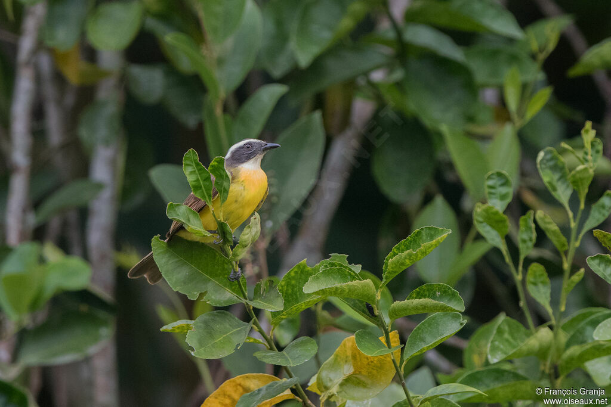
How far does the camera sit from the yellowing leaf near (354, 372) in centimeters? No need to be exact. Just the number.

71

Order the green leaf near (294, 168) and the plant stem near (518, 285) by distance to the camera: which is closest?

plant stem

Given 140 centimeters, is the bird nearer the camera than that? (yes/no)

Yes

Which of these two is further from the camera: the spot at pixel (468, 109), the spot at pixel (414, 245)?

spot at pixel (468, 109)

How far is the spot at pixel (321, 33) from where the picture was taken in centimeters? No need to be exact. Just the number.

124

